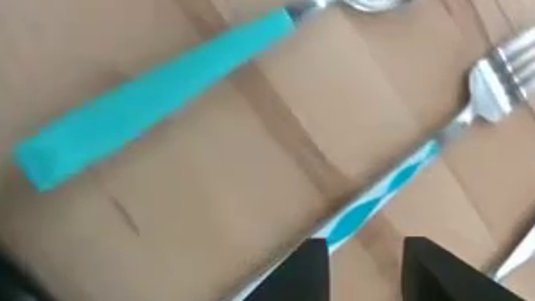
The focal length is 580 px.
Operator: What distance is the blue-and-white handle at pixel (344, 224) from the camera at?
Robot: about 24.2cm
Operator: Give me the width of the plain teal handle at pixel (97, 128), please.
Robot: about 1.6cm
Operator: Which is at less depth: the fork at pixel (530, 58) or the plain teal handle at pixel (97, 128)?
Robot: the plain teal handle
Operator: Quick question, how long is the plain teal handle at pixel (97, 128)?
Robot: about 11.0cm
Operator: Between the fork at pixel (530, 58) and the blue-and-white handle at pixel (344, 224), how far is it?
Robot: about 12.7cm
